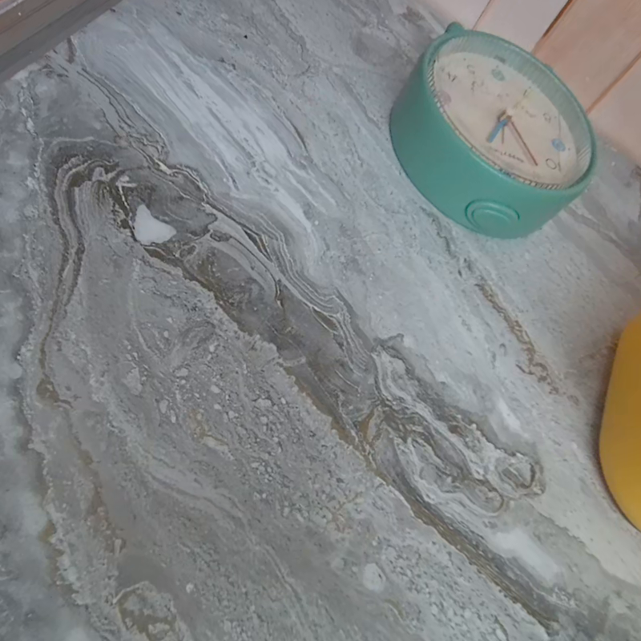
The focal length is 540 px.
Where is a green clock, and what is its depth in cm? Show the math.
Position in the image: (493, 139)
Endpoints: (411, 75), (572, 200)
Apparent size = sqrt((572 - 411)^2 + (200 - 75)^2) = 204 px
True size ≈ 11.3 cm
Distance from the camera = focal length * true size / apparent size = 540 * 11.3 / 204 = 29.9 cm
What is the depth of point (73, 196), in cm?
25.0
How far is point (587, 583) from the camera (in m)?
0.250
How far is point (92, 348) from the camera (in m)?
0.224
